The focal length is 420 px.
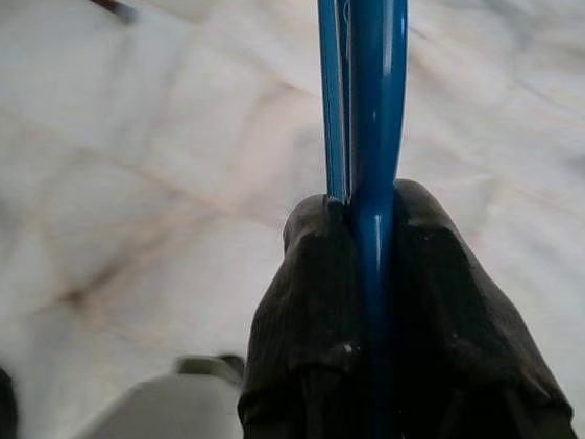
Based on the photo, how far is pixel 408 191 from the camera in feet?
0.256

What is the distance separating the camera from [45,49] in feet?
2.692

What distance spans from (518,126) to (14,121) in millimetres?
943

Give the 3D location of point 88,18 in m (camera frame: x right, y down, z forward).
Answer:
(-0.397, -0.390, 0.827)

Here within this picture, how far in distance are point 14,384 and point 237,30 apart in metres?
0.690

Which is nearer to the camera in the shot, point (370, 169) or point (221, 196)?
point (370, 169)

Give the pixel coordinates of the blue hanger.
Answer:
[374, 106]

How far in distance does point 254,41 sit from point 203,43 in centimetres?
9.5

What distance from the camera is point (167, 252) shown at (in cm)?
65.9

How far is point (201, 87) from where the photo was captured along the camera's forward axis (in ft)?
2.519

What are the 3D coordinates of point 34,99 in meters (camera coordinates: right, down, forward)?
(-0.484, -0.225, 0.799)

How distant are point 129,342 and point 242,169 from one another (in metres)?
0.320

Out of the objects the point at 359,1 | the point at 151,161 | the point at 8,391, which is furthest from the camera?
the point at 151,161

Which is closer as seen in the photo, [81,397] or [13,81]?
[81,397]

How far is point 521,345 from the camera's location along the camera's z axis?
60mm

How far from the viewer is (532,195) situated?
2.540 feet

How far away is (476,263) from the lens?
64 mm

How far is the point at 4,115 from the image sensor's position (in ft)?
2.601
